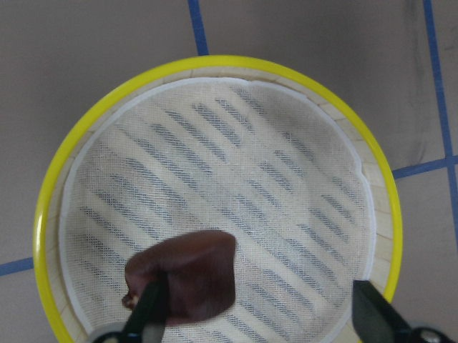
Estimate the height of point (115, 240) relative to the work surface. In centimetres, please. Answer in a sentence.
Its height is 8.0 centimetres.
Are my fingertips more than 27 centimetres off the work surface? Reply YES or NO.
NO
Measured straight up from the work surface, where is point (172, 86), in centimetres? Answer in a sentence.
It's 8.7 centimetres up.
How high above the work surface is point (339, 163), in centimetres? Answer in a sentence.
It's 8.6 centimetres up.
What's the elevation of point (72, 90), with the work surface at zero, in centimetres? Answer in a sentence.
It's 0.0 centimetres up.
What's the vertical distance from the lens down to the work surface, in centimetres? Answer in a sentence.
It's 30.6 centimetres up.
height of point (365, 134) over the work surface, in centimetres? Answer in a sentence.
It's 11.1 centimetres up.
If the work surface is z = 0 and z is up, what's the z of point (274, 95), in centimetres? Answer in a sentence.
It's 8.9 centimetres up.
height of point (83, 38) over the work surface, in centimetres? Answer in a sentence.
Its height is 0.0 centimetres.
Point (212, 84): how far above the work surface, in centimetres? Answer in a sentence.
Its height is 8.5 centimetres.
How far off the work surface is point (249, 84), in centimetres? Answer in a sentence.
Its height is 8.8 centimetres.
